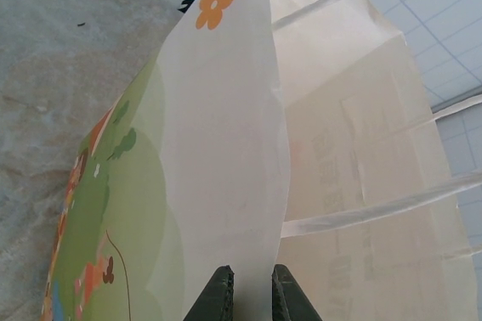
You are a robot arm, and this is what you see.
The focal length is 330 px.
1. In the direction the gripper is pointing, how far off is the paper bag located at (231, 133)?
~41 mm
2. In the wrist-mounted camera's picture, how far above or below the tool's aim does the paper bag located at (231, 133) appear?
30 mm up
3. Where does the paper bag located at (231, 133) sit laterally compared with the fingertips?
7 mm to the left
